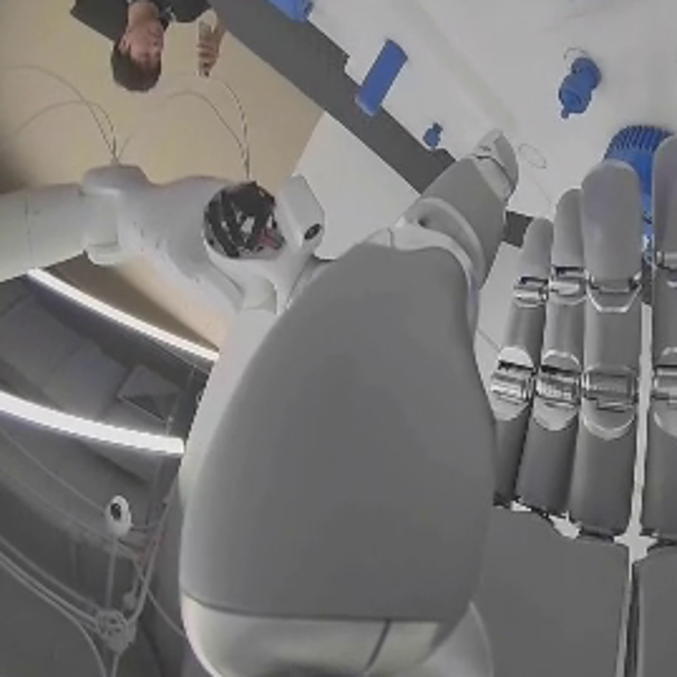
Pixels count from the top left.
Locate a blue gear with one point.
x=635, y=152
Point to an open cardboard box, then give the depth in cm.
I can't answer that: there isn't an open cardboard box in the photo.
